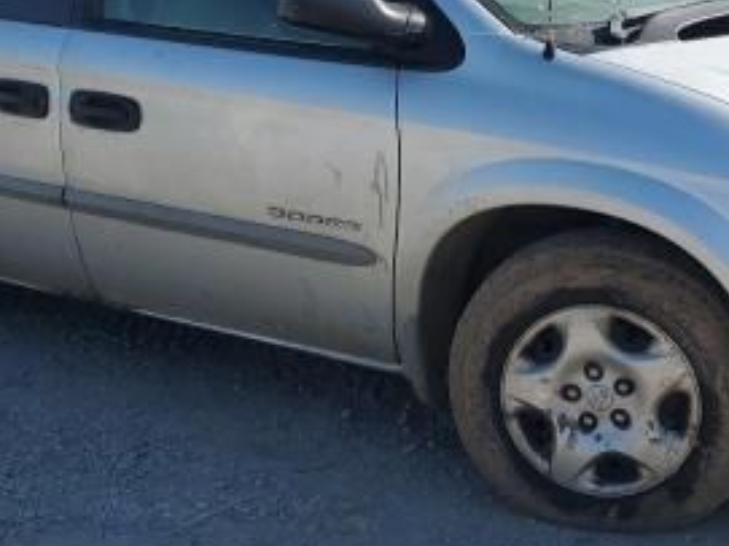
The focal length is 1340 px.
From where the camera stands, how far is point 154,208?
12.9 feet

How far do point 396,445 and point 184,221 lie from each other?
2.92ft

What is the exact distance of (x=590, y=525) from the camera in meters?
3.38

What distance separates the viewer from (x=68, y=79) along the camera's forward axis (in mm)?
3994

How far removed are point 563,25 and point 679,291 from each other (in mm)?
763

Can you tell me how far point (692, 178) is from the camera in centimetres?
303

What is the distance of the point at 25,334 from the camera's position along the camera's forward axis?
495cm

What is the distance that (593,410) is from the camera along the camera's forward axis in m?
3.34

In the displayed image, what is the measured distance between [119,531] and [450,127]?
132 cm

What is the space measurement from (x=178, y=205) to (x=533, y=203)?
1124 millimetres

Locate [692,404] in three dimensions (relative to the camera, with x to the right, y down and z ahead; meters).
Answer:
(0.78, 0.31, 3.21)

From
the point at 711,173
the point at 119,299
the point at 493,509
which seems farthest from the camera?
the point at 119,299

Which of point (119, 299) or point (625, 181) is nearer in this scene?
point (625, 181)

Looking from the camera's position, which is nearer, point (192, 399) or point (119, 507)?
point (119, 507)

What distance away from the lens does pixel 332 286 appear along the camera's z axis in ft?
12.0

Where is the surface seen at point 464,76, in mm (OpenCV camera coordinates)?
(249, -492, 3326)

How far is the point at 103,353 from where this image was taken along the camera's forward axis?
472 cm

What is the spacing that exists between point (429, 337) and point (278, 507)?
23.4 inches

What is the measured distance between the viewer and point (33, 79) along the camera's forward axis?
13.4 feet

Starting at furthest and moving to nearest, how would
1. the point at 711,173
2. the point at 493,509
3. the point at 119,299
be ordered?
the point at 119,299
the point at 493,509
the point at 711,173

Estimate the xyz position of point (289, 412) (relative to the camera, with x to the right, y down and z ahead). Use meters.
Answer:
(-0.23, 0.42, 4.18)

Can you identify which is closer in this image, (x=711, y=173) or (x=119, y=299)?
(x=711, y=173)

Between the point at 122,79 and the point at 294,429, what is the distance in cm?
115
